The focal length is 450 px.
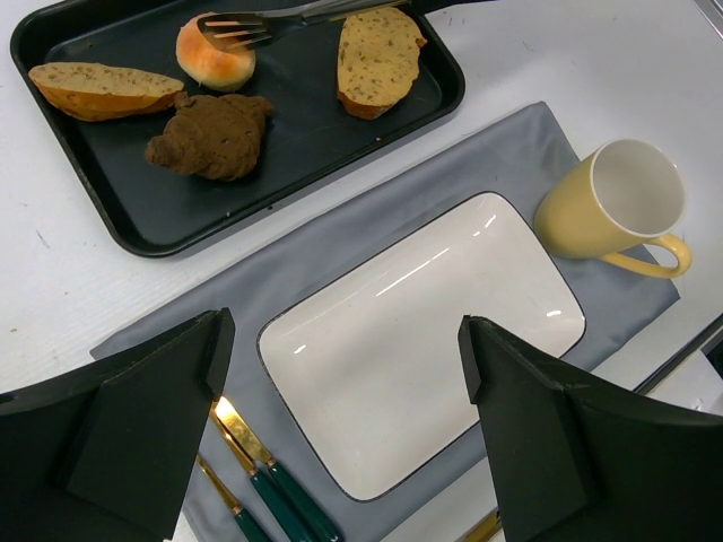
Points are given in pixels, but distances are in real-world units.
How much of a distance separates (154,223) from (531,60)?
16.03 inches

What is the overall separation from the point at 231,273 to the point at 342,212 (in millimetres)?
105

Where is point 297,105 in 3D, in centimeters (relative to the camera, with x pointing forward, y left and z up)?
(40.7, 5.9, 15.6)

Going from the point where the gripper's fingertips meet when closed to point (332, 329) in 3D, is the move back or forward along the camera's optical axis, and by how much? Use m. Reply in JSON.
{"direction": "forward", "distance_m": 0.196}

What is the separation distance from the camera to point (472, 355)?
0.467ft

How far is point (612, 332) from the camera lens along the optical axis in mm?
405

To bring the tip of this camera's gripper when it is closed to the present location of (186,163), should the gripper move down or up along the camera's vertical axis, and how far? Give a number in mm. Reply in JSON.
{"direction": "up", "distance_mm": 99}

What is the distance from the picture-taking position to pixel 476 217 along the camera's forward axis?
15.05 inches

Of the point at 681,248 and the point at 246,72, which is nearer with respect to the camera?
the point at 681,248

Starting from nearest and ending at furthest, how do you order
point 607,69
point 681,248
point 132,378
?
point 132,378, point 681,248, point 607,69

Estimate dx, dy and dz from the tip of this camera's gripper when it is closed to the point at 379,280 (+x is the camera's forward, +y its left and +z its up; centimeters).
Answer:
(21.0, -2.0, 1.2)

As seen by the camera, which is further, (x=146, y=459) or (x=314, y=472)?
(x=314, y=472)

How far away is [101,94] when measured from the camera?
13.36 inches

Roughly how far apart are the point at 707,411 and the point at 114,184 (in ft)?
1.841

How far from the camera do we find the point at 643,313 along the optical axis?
1.355 feet

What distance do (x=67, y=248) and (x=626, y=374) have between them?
49.4 centimetres

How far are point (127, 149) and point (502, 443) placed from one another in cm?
37.9

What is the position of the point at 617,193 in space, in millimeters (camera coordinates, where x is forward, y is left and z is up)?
(376, -219, 70)

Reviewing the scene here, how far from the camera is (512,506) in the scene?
0.105m

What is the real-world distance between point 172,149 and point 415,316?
22.3cm

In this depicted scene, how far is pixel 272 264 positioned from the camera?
35.8cm

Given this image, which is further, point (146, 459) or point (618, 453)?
point (146, 459)

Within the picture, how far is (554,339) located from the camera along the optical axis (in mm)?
371

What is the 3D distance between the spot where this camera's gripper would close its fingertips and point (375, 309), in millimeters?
208

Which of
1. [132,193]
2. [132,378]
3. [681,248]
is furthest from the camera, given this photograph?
[132,193]

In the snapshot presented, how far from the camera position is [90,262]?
0.349 metres

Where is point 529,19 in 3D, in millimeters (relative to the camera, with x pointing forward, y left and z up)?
(474, -181, 276)
